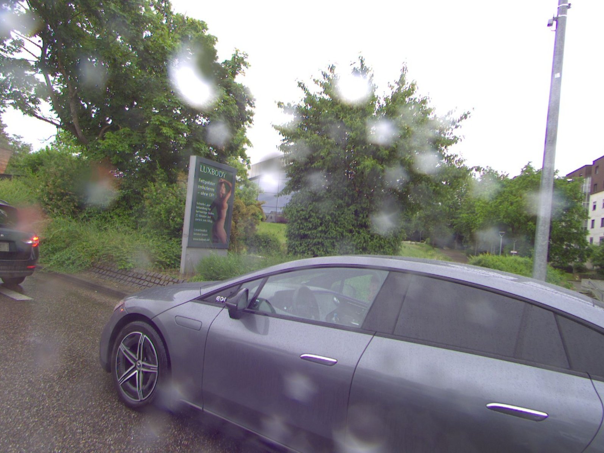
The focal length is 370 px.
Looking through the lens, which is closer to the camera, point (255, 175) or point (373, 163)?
point (373, 163)

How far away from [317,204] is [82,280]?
5185 millimetres

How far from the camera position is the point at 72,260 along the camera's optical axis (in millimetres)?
8485

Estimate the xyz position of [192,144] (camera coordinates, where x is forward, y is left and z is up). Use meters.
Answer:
(10.77, 3.19, 2.28)

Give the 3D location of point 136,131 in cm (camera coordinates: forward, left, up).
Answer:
(1168, 526, 289)

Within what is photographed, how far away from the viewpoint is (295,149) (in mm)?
7213

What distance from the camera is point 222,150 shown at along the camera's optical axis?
43.7 ft

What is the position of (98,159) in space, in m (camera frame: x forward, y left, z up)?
(10.32, 5.73, 1.82)

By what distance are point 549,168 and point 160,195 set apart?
864cm

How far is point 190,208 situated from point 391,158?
4.31 m

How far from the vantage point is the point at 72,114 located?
1120 cm

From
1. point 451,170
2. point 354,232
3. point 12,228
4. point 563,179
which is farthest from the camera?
point 563,179

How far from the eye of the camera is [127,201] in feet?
36.7

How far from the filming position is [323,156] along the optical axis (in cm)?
757

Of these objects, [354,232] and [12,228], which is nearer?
[12,228]

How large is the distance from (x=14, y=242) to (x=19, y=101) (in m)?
10.3

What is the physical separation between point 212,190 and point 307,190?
86.1 inches

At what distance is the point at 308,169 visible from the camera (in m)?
7.93

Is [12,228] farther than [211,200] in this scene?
No

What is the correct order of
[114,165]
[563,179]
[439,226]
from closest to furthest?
1. [114,165]
2. [563,179]
3. [439,226]

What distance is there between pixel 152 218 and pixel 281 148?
13.5 feet

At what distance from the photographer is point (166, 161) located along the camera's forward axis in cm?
1131

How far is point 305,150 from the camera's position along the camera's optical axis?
7.45m
